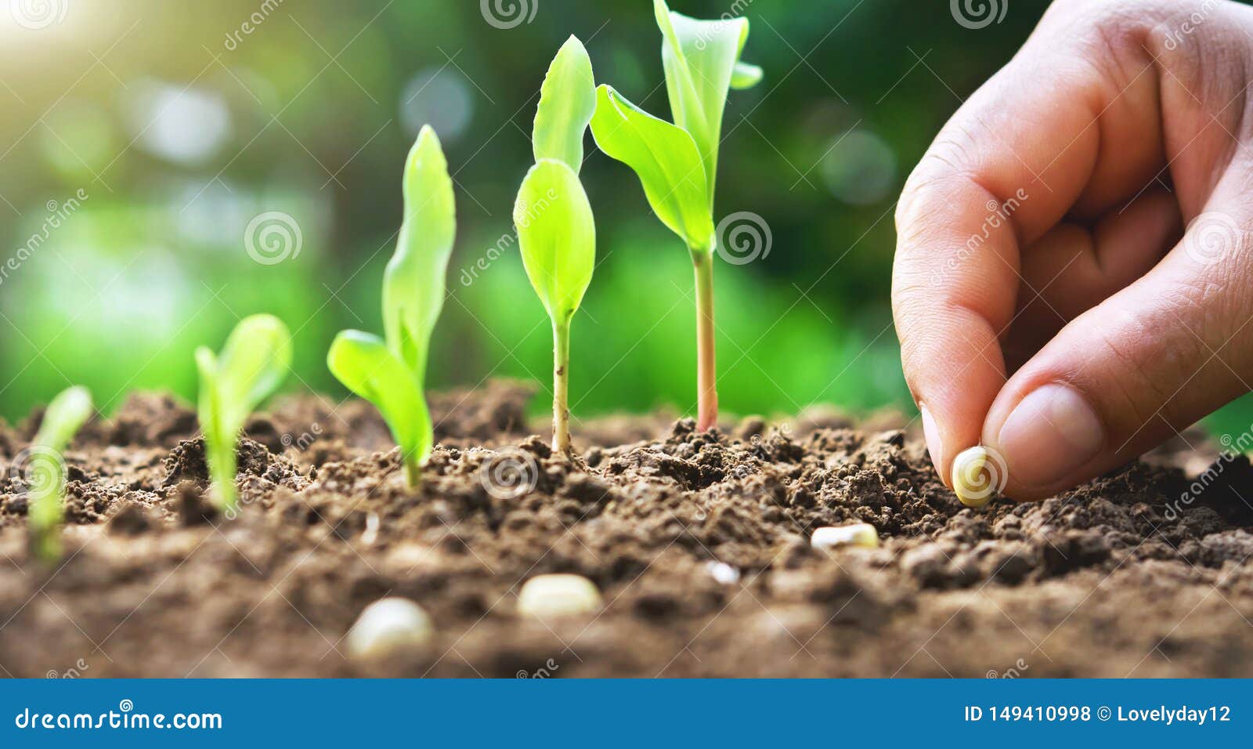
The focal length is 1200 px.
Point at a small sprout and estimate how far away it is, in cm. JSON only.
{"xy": [559, 209], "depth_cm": 16.3}
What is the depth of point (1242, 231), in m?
0.176
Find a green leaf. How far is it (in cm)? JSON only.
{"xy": [419, 255], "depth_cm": 15.1}
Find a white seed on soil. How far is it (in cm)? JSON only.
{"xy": [388, 629], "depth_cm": 12.2}
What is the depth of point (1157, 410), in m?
0.178
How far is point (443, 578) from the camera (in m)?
0.134
